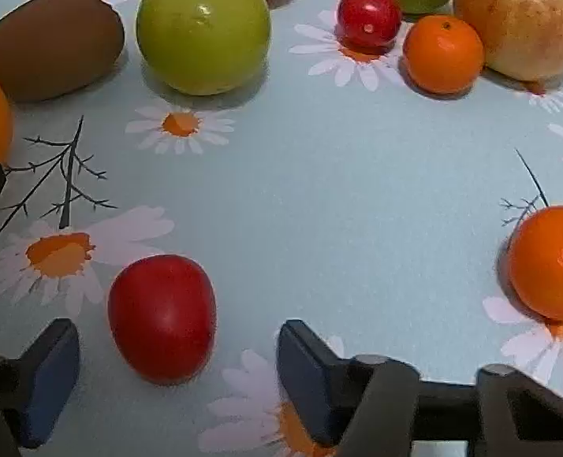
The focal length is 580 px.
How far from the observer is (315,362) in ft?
0.370

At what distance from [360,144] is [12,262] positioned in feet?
0.453

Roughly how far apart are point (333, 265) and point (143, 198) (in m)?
0.071

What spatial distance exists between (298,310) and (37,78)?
13.7 centimetres

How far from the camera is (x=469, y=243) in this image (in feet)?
0.670

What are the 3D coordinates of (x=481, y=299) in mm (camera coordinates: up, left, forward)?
(-24, -68, 190)

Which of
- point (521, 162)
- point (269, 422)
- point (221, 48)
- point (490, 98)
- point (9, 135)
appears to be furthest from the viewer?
point (490, 98)

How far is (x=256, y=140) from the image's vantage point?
0.743ft

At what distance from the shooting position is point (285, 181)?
0.215 m

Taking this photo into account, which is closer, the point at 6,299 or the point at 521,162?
the point at 6,299

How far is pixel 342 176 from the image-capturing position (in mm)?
219

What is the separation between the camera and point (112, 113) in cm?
23.0

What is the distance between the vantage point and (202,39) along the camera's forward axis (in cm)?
20.8

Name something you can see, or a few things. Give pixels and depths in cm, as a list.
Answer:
- red plum-like fruit (162, 317): 14.9 cm
- daisy-print bench (364, 198): 21.3 cm

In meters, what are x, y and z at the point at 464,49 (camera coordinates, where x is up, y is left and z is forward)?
(0.075, -0.081, 0.236)

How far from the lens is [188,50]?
210mm

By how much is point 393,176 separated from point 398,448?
15.8 cm

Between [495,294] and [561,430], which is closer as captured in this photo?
[561,430]
